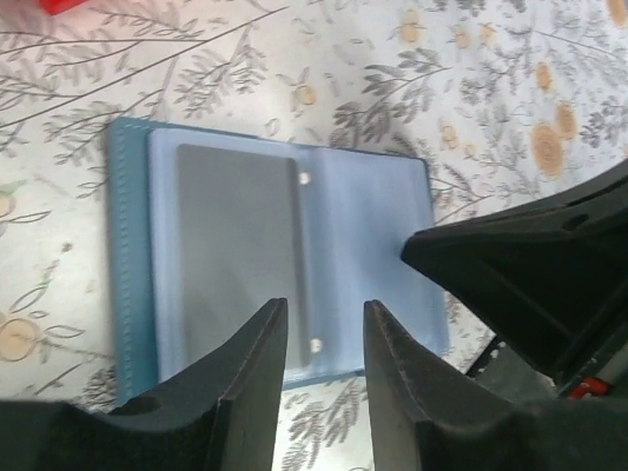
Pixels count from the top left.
What's the distance to the spot at (79, 157) from the camera position?
A) 252 millimetres B) 174 millimetres
Answer: B) 174 millimetres
Measure the spot at (284, 238) to the spot at (458, 264), straight line.
A) 40 millimetres B) 137 millimetres C) 254 millimetres D) 73 millimetres
Answer: D) 73 millimetres
In terms of depth, which comes first from the camera: the spot at (149, 317) or the spot at (326, 307)?
A) the spot at (326, 307) B) the spot at (149, 317)
Answer: B) the spot at (149, 317)
How far back from the lens is the spot at (458, 264)?
A) 210 millimetres B) 104 millimetres C) 426 millimetres
Answer: A) 210 millimetres
Quick one: depth of the spot at (137, 158)?
A) 640 millimetres B) 183 millimetres C) 422 millimetres D) 278 millimetres
Answer: B) 183 millimetres
Tell me the distance from the viewpoint to the spot at (284, 238).
A) 205 millimetres B) 342 millimetres
Answer: A) 205 millimetres
Camera-to-spot at (606, 44) range?
A) 726 millimetres B) 1214 millimetres C) 434 millimetres
Answer: C) 434 millimetres
